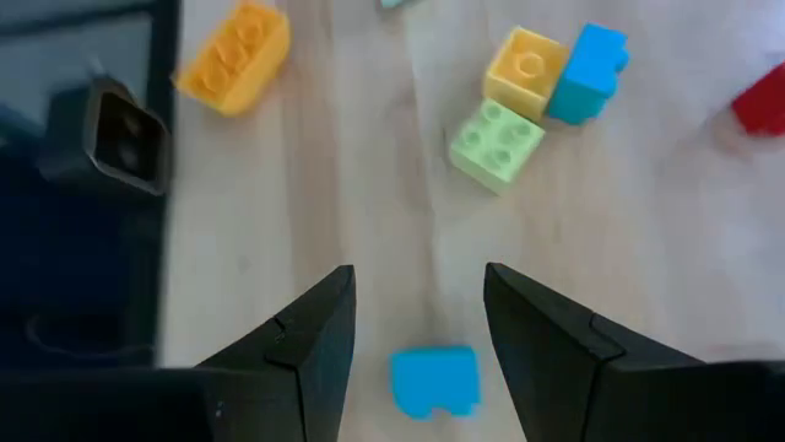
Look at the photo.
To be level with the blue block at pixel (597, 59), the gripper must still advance 4 in.
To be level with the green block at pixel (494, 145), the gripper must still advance 3 in.
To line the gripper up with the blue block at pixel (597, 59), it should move 3 in to the right and 2 in up.
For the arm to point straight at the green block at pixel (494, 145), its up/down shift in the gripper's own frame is 1 in up.
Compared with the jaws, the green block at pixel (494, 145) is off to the right.
